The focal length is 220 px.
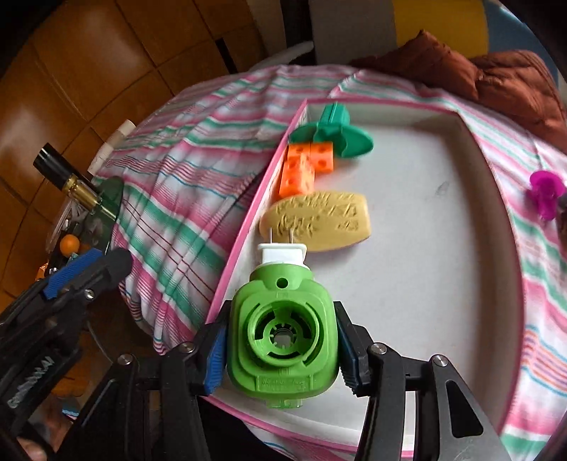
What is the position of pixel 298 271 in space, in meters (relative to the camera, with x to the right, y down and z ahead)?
(0.008, 0.011, 0.101)

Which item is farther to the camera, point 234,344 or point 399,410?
point 234,344

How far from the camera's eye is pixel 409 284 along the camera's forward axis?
4.76 inches

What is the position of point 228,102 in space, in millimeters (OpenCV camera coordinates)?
(-103, -282, 346)

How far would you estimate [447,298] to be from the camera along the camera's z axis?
0.354ft

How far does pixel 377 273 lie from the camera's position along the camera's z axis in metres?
0.13

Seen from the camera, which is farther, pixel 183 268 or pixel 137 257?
pixel 137 257

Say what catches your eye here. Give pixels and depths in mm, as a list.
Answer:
- tray (461, 248): 118 mm

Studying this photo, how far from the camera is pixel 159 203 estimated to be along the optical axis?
0.24 metres

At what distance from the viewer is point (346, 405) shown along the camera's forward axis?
0.10 meters

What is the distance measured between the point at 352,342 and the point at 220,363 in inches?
2.19

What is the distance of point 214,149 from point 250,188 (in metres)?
0.12

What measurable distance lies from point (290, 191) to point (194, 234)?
9.9 cm

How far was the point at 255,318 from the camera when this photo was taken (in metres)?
0.08

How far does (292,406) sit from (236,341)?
0.04 meters

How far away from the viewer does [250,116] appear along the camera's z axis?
29.2 cm

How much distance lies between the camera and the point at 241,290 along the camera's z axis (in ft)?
0.32

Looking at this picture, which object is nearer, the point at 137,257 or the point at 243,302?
the point at 243,302
